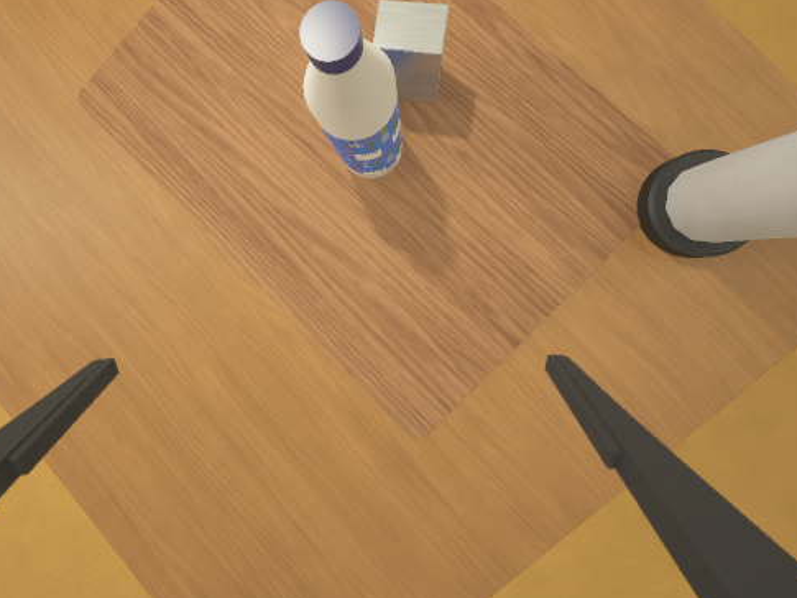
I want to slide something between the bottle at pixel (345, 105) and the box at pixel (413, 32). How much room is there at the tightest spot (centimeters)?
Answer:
1.8 centimeters
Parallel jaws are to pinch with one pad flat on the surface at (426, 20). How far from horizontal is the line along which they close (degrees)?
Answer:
90°
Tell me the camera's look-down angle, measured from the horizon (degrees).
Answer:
85°
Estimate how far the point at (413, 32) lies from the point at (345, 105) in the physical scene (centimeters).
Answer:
10.5 centimeters
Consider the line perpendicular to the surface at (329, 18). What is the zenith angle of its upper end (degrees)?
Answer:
0°
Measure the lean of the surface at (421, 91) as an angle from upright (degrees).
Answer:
0°
